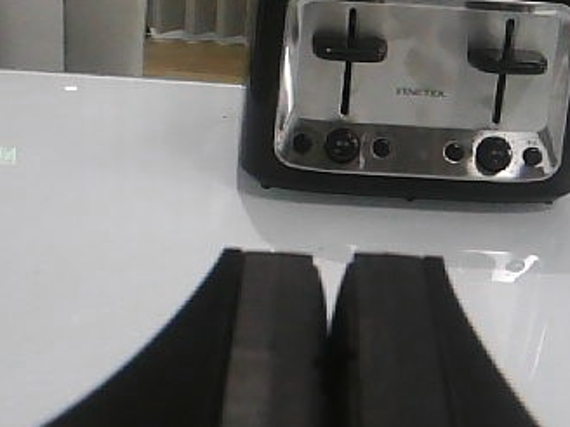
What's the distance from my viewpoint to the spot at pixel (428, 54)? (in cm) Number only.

61.4

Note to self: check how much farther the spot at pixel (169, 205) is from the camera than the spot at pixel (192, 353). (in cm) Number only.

54.6

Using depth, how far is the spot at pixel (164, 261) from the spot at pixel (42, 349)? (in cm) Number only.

11.3

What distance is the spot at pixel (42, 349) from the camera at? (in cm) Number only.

46.6

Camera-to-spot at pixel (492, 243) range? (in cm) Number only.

60.7

